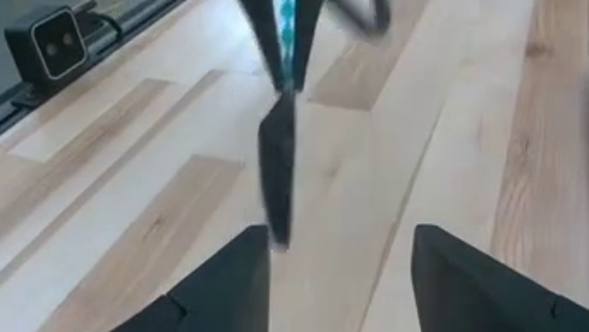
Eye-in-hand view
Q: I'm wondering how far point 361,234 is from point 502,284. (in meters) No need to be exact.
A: 0.20
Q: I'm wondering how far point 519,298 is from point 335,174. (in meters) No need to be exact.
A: 0.25
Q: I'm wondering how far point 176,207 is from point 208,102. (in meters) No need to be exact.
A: 0.11
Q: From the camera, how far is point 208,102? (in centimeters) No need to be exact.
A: 39
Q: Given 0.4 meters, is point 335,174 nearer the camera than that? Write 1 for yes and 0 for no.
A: 1
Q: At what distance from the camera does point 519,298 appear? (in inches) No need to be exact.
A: 3
